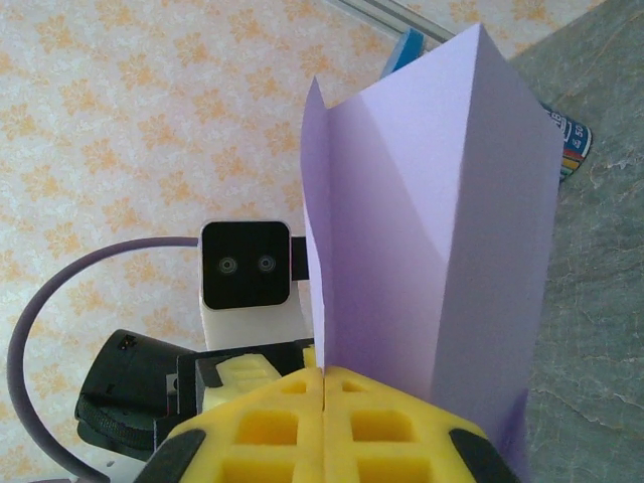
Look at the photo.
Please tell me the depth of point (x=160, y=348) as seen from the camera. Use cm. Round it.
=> 24
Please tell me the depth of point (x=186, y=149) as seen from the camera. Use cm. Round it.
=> 63
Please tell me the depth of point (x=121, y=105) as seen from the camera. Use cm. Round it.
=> 61
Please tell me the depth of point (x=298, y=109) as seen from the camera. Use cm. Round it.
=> 65
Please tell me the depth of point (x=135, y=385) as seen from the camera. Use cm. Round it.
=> 22
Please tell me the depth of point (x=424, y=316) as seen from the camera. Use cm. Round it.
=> 10
